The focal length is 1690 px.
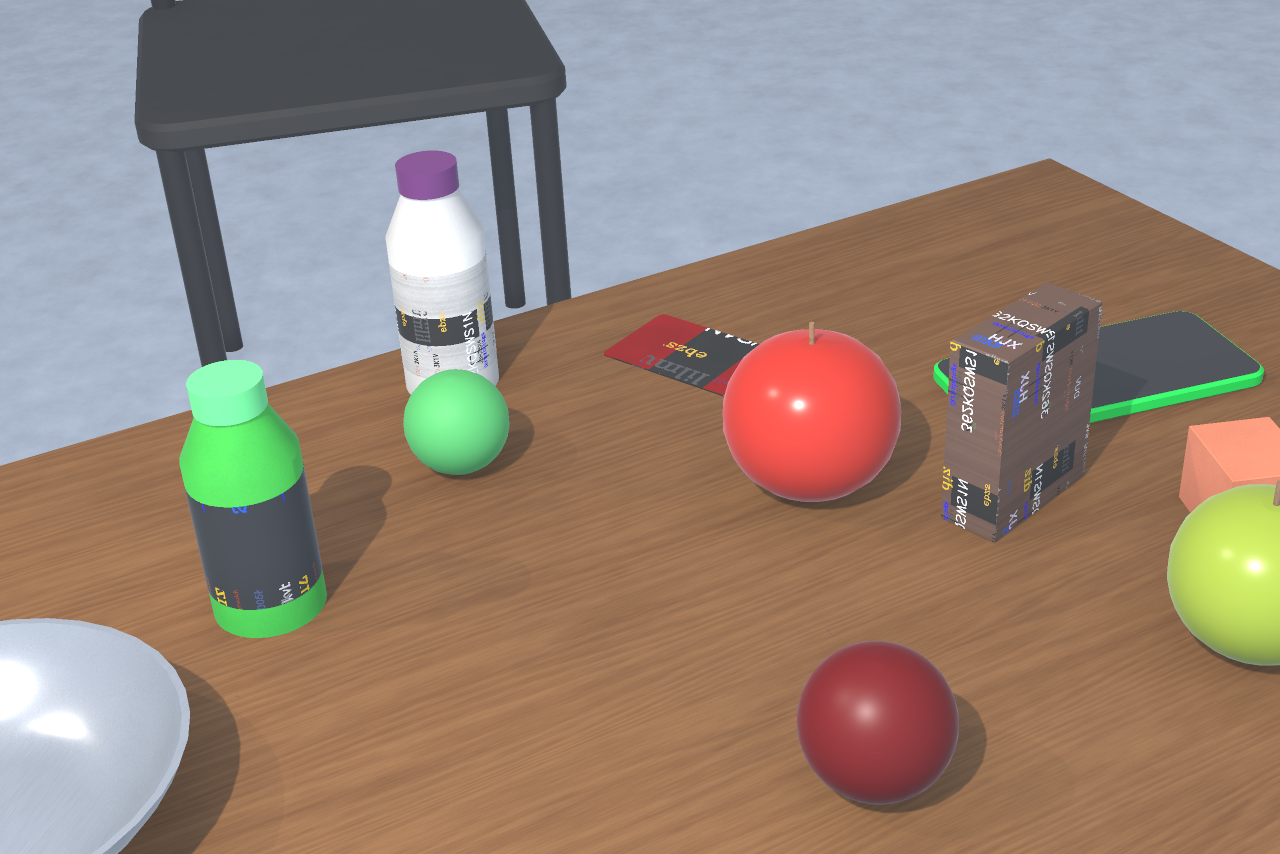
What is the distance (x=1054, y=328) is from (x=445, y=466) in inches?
11.15

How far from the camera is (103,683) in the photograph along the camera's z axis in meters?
0.659

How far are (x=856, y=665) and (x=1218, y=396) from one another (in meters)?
0.339

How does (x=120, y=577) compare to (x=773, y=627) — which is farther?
(x=120, y=577)

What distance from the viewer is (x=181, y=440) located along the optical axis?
0.850 m

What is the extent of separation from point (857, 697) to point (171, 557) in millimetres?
341

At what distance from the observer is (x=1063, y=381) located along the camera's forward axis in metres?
0.735

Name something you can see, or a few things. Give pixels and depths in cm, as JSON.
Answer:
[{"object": "box", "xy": [1019, 409], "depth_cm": 71.5}, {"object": "ball", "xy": [877, 722], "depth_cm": 57.9}]

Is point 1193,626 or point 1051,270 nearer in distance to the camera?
point 1193,626

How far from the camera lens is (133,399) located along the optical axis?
6.983 ft

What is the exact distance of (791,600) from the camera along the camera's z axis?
0.716m

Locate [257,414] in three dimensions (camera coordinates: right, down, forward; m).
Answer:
(-0.152, -0.005, 0.672)

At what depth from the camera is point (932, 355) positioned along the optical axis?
0.886 m

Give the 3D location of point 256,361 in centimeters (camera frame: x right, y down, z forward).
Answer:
(-49.8, -8.5, 219.7)

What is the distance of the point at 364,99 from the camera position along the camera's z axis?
5.569ft

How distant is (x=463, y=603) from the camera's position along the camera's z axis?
72.5cm

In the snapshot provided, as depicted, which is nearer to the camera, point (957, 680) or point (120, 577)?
point (957, 680)

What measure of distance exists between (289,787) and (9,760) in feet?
0.366
